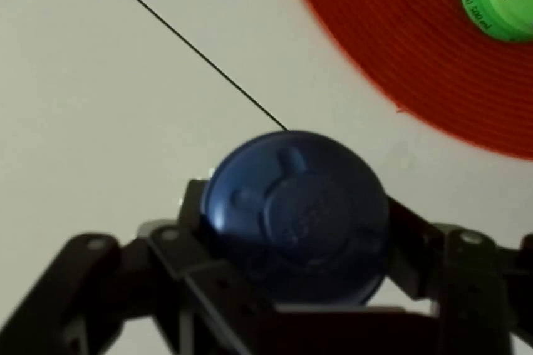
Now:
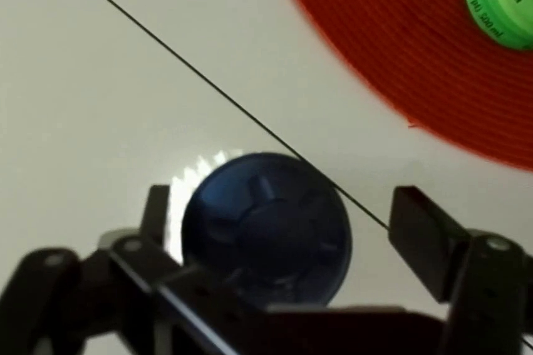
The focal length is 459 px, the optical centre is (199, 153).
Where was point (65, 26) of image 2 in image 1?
[79, 10]
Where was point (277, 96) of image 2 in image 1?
[276, 80]
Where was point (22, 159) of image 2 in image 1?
[41, 135]
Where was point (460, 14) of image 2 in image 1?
[453, 5]
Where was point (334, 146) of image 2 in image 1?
[327, 129]
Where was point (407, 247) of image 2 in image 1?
moved
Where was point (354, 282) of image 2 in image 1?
hidden
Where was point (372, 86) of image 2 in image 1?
[365, 73]
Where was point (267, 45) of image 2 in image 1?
[269, 32]
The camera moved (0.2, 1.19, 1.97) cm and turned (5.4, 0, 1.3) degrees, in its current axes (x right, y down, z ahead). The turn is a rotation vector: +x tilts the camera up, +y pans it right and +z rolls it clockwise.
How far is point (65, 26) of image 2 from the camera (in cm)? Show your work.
Same point in image 1: (79, 10)
Lens distortion: small
Corrected for the turn = (79, 10) rotated by (-5.4, 0, -1.3) degrees = (79, 59)
Parallax in y = 59 - 26 = 33 px
Pixels from centre = 59 - 153 = -94 px
Depth = (focal length * move down - pixels from centre * move ahead) / parallax = (459 * 1.19 - (-94) * 1.97) / 33 = (546.21 - (-185.18)) / 33 = 731.39 / 33 = 22.2 cm
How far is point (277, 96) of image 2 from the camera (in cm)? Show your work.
Same point in image 1: (276, 80)
Lens distortion: small
Corrected for the turn = (276, 80) rotated by (-5.4, 0, -1.3) degrees = (274, 122)
Parallax in y = 122 - 96 = 26 px
Pixels from centre = 122 - 153 = -31 px
Depth = (focal length * move down - pixels from centre * move ahead) / parallax = (459 * 1.19 - (-31) * 1.97) / 26 = (546.21 - (-61.07)) / 26 = 607.28 / 26 = 23.4 cm
